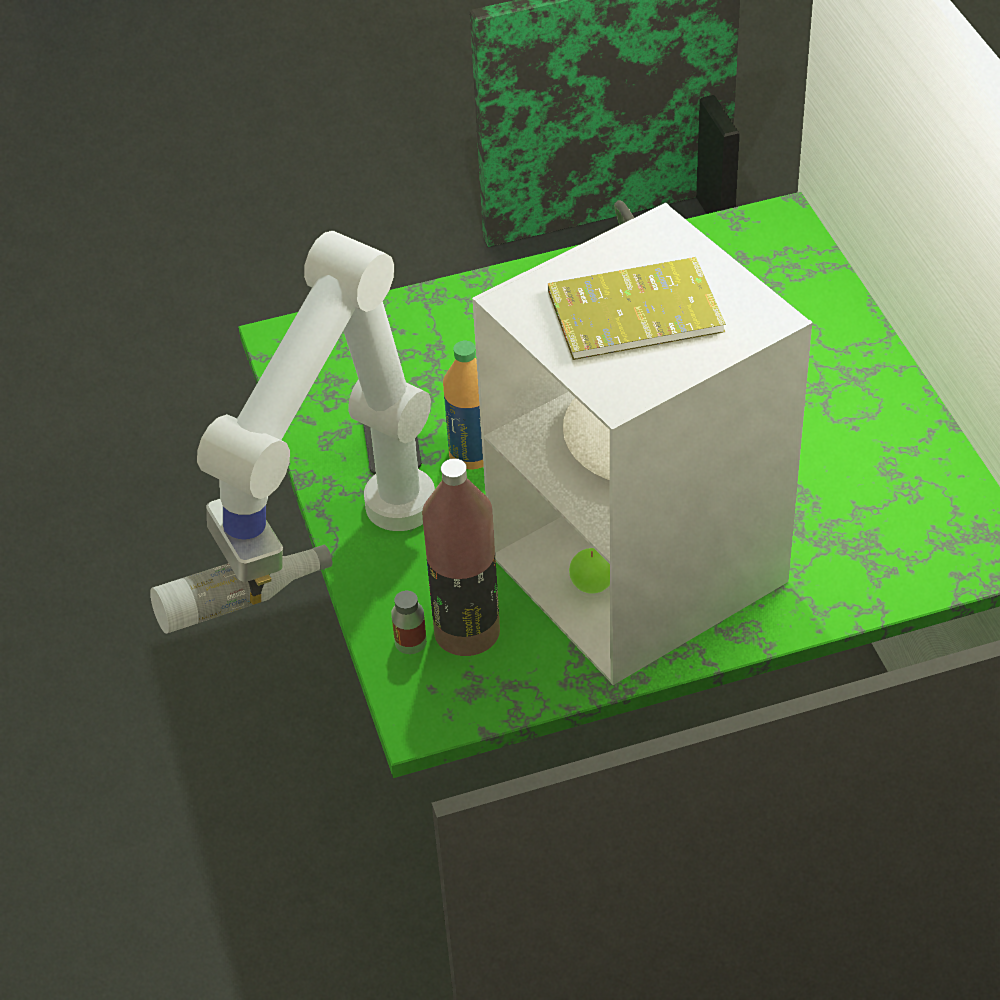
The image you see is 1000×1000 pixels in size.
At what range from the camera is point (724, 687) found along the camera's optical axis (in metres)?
3.543

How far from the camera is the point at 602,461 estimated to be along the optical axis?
264.1cm

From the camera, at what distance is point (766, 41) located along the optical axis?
481.1cm

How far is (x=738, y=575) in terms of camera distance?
2727 millimetres

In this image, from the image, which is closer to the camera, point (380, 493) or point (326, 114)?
point (380, 493)

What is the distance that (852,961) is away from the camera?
2728 mm

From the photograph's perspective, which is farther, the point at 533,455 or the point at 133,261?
the point at 133,261

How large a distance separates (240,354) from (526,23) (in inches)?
33.71

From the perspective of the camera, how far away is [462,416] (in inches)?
114.41

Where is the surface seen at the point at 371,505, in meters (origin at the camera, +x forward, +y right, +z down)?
(2.895, -0.178, 0.008)

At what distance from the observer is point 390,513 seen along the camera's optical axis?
2882mm

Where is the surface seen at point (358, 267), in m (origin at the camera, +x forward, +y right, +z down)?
(2.523, -0.171, -0.280)

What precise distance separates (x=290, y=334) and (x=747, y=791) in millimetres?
767

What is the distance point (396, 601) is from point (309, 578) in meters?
1.064

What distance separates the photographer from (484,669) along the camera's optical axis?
273.3 centimetres

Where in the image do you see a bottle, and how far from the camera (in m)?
[408,623], 2.711 m

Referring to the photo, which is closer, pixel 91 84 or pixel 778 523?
pixel 778 523

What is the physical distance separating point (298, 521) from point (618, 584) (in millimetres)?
1378
